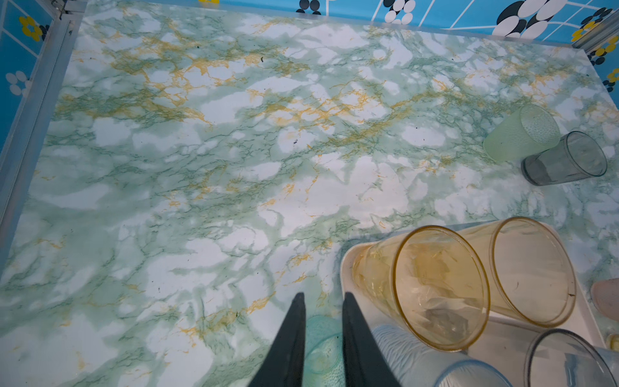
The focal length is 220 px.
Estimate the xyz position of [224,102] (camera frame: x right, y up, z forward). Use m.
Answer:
(-0.152, 0.119, 0.346)

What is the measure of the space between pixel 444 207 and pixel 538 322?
19.7 cm

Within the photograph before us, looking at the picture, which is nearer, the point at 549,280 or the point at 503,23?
the point at 549,280

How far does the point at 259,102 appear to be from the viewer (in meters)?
0.358

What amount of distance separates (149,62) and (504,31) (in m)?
0.805

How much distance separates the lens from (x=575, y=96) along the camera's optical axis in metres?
0.514

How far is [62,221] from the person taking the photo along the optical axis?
262 mm

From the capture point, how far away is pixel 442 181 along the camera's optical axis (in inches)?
14.72

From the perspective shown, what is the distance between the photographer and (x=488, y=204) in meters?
0.376

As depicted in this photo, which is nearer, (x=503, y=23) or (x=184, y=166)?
(x=184, y=166)

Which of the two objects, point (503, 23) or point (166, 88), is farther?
point (503, 23)

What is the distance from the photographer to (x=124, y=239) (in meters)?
0.268

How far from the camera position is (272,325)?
26.9 cm

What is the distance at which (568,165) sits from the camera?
0.340 meters

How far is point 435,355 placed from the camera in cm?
16.9

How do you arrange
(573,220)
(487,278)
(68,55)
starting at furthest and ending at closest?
(573,220) → (68,55) → (487,278)

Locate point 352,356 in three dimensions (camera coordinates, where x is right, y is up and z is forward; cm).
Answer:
(1.0, -5.0, 6.6)

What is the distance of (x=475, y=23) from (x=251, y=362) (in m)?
0.783

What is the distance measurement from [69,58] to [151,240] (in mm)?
294

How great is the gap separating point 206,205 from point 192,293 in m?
0.102

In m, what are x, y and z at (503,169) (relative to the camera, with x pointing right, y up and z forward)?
(0.343, 0.021, 0.405)

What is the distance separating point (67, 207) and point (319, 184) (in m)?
0.319

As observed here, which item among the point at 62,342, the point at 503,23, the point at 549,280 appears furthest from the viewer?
the point at 503,23
